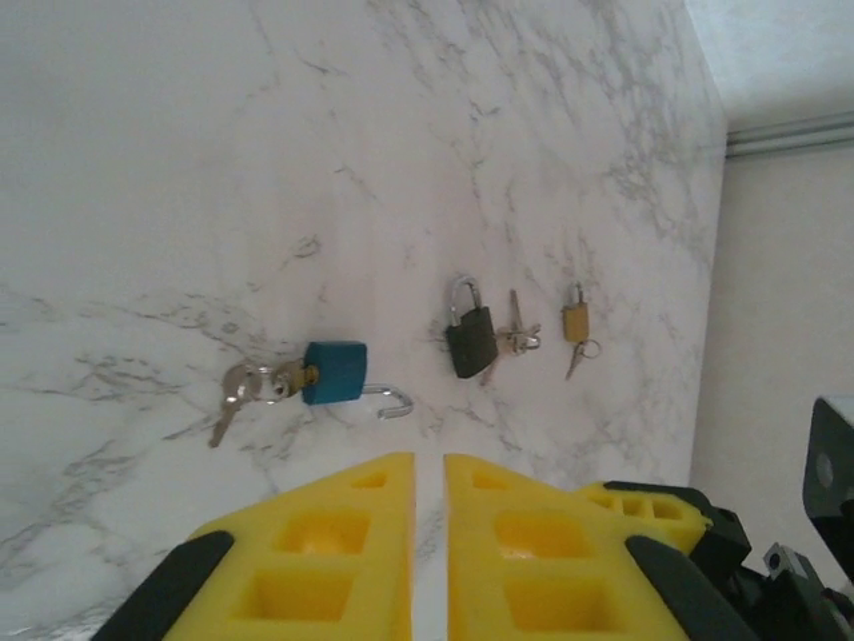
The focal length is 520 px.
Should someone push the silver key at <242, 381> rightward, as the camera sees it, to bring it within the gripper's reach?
Yes.
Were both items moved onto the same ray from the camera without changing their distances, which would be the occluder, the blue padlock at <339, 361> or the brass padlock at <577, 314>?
The blue padlock.
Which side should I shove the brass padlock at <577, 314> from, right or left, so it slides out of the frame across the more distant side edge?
Right.
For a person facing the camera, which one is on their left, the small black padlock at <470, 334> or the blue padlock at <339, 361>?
The small black padlock.
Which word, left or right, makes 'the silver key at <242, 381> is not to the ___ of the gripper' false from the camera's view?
Left.
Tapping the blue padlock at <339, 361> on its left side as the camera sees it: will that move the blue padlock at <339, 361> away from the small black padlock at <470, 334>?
No.
